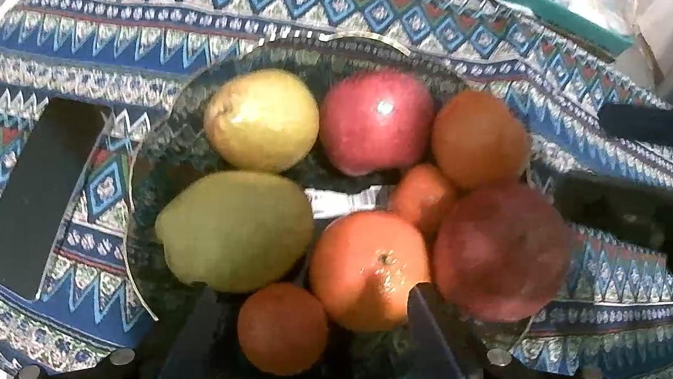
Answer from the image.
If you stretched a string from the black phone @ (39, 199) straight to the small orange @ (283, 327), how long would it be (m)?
About 0.199 metres apart.
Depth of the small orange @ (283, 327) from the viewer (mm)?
Maybe 153 millimetres.
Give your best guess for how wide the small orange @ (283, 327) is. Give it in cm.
Probably around 4.5 centimetres.
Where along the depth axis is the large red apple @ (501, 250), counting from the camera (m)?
Maybe 0.134 metres.
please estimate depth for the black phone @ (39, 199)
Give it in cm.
Around 19.8 centimetres.
